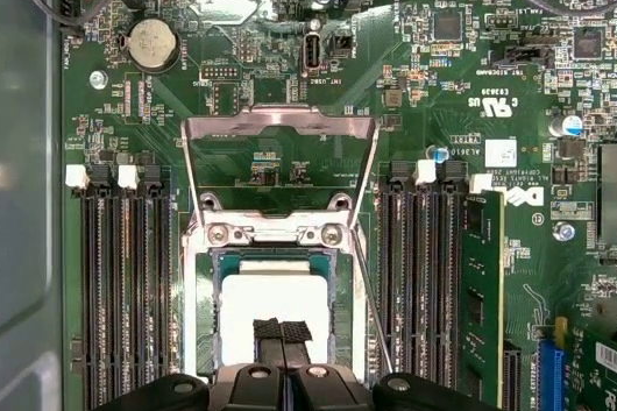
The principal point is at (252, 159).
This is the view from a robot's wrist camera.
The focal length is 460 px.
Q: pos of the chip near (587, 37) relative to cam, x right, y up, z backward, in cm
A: (13.9, 5.0, -18.9)
